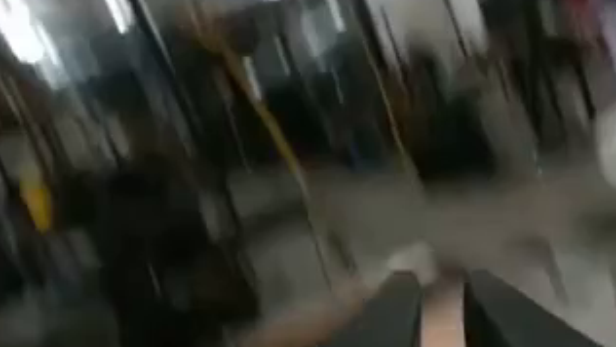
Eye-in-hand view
Any idea how far the spot at pixel <556, 190> is from the spot at pixel <525, 160>, in m?
0.74 meters.
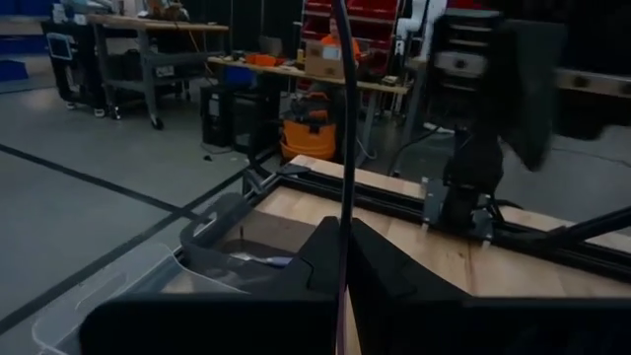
Any idea how far the spot at pixel <408, 71> is from the spot at pixel <133, 197>, in m?
2.12 meters.
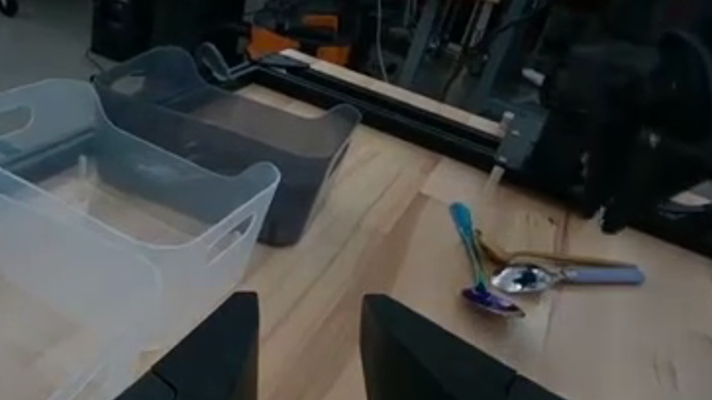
Any idea how far the spot at pixel <155, 87> is from the spot at pixel <387, 148>, in m?
0.27 meters.
